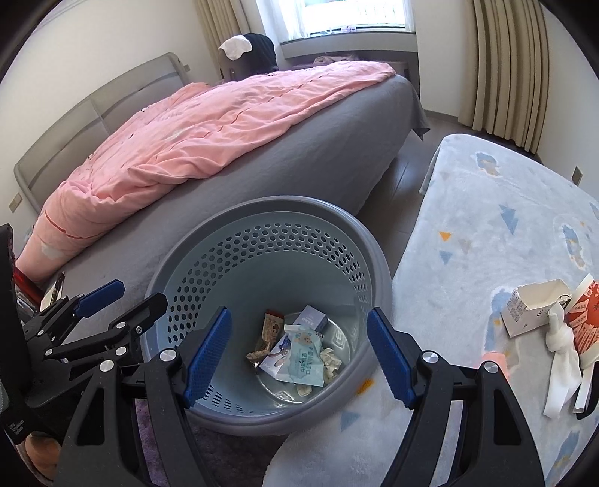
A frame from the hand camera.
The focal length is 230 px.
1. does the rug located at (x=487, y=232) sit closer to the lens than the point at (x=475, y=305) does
no
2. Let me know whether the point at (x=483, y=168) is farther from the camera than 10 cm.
yes
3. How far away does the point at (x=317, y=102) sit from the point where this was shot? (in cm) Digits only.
47.6
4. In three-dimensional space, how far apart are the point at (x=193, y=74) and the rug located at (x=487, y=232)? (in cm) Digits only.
280.4
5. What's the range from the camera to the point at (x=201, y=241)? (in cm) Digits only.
28.7
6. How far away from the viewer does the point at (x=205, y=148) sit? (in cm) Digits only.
33.3
